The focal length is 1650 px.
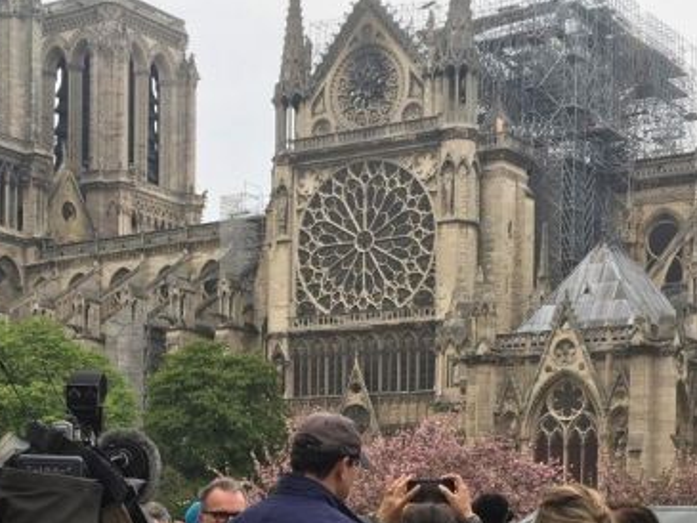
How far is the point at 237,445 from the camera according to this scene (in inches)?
1954

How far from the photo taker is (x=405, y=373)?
50.9 metres

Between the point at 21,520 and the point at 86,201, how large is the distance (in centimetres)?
7128

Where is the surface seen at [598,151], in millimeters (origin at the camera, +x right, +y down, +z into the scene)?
(8259, -3626, 54219)

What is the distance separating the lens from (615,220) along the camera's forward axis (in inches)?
2150

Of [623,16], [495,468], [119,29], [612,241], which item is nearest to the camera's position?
[495,468]

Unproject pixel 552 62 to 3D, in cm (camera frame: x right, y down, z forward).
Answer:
(696, -680, 5601)

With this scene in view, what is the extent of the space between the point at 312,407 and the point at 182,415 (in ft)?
17.8

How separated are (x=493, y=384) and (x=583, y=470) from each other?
3.67 metres

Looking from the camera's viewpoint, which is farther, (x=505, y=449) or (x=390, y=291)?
(x=390, y=291)

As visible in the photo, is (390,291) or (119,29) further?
(119,29)

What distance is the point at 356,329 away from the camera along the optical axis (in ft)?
171

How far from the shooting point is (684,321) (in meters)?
45.2

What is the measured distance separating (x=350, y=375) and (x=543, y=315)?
838cm

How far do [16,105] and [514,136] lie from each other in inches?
1008

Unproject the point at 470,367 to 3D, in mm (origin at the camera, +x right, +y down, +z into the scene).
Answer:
(3343, 2898, 44953)

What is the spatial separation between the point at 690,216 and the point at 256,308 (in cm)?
1499

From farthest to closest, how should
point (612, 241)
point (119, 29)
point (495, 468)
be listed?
point (119, 29)
point (612, 241)
point (495, 468)

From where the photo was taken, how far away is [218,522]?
7.77 meters

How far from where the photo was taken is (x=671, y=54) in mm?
61989

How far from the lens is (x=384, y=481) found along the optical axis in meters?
42.5

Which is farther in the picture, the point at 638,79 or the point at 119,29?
the point at 119,29

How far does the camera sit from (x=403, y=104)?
177ft
